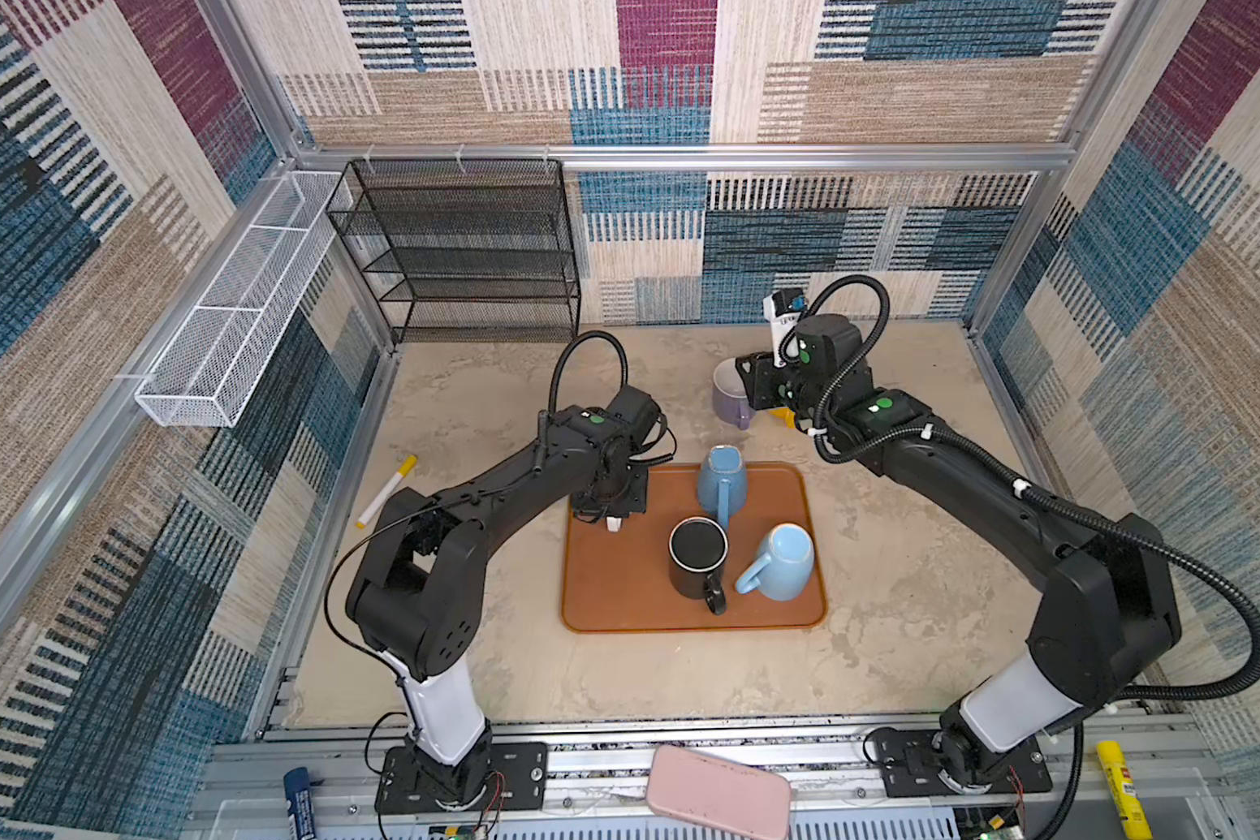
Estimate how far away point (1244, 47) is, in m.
0.688
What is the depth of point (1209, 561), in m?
0.750
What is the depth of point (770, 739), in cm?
78.9
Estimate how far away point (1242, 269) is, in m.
0.694
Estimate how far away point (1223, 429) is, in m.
0.725
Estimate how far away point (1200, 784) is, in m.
0.745
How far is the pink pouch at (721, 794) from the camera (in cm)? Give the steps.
Edge pixels: (648, 774), (794, 815)
Physical size ≈ 17.2 cm
Size in pixels = sqrt((794 - 648)^2 + (815 - 774)^2) = 152 px
Focal length ≈ 620 px
Depth = focal length * physical size / size in pixels = 620 * 17.2 / 152 = 70.2 cm
